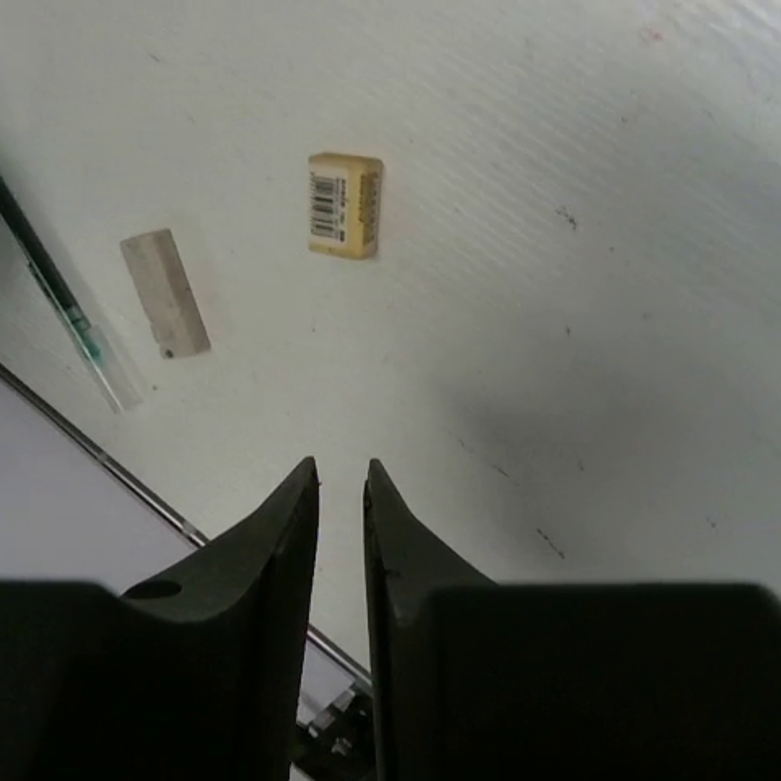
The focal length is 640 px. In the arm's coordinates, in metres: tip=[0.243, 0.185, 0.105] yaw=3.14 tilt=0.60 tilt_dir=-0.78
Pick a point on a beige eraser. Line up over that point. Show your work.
Beige eraser: at (344, 179)
Going straight down, the gripper lands at: (471, 334)
Offset right in the picture ≈ -0.043 m
Offset up in the picture ≈ 0.052 m
Picture right, in the arm's axes = (cos(yaw), sin(yaw)) = (cos(3.14), sin(3.14)) = (-1.000, 0.002)
Picture up, in the arm's axes = (-sin(yaw), cos(yaw)) = (-0.002, -1.000)
Move = offset right × picture right + offset up × picture up = -0.043 × (-1.000, 0.002) + 0.052 × (-0.002, -1.000) = (0.043, -0.052) m
New position = tip + move = (0.243, 0.185) + (0.043, -0.052) = (0.286, 0.133) m
Length of the move = √(0.043² + (-0.052)²) = 0.067 m
Lined up to begin with (within 0.02 m)? 0.067 ≥ 0.02, so no
